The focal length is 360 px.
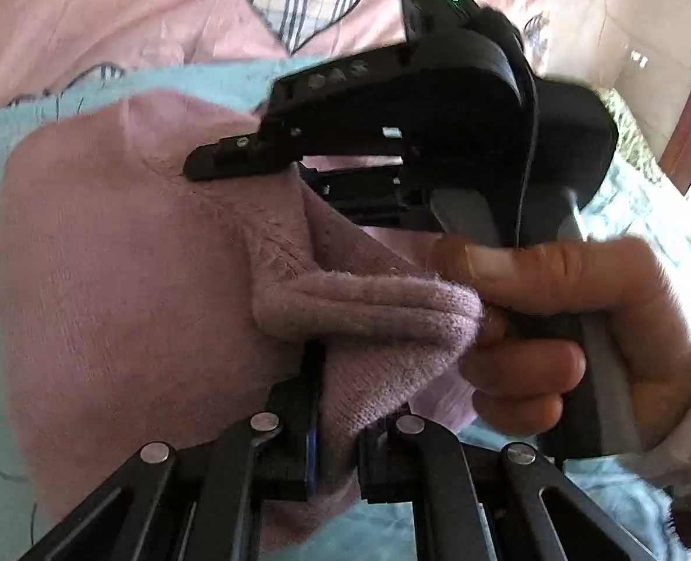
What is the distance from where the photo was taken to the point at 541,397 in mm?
93

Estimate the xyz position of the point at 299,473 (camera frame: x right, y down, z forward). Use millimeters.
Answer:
(-9, 40, 66)

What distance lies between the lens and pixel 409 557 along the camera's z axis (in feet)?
0.43

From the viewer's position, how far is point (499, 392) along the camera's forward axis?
0.10m

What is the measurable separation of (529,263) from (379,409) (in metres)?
0.05

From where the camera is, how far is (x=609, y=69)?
1.07 meters

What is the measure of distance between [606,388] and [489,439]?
109 millimetres

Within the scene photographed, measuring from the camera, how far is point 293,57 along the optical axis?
408 mm

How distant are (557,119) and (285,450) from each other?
0.11m

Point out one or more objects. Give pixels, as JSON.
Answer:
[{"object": "fuzzy mauve knit sweater", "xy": [124, 278]}]

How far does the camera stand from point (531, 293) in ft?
0.28

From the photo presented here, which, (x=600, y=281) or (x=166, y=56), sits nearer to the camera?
(x=600, y=281)

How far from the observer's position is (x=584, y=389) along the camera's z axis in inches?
3.46

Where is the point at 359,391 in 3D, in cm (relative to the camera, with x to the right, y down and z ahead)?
(0.3, 2.7, 8.4)

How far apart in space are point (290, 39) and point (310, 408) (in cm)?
46.9

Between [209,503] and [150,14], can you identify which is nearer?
[209,503]

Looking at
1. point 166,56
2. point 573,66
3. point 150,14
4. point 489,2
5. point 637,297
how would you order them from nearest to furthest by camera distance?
point 637,297, point 150,14, point 166,56, point 489,2, point 573,66

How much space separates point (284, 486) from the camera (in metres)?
0.07
